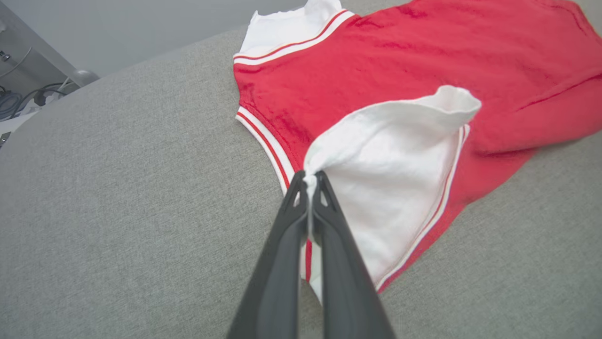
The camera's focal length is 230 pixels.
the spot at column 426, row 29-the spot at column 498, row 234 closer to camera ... The spot at column 498, row 234
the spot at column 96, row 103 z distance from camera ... 10.8 inches
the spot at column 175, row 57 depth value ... 11.9 inches
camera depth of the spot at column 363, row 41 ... 10.5 inches
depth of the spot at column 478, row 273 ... 6.8 inches
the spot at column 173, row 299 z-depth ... 6.8 inches
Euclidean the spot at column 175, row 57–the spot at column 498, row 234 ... 15.8 inches
